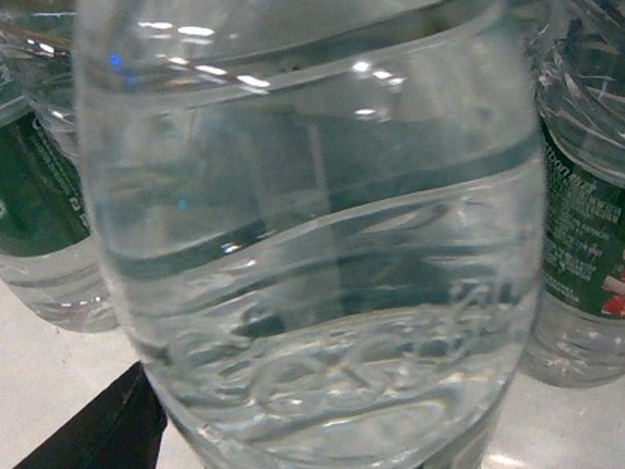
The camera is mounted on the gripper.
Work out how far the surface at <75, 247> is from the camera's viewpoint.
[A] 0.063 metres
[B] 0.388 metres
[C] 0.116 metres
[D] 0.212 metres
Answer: [D] 0.212 metres
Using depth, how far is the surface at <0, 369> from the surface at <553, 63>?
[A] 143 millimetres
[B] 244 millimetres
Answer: [B] 244 millimetres
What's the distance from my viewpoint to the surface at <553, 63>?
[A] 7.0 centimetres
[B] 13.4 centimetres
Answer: [B] 13.4 centimetres
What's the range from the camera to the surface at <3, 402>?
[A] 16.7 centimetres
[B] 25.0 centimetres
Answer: [B] 25.0 centimetres
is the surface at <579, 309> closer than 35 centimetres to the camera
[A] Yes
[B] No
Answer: [A] Yes
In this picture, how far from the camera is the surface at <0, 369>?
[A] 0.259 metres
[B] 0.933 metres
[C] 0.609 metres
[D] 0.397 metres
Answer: [A] 0.259 metres
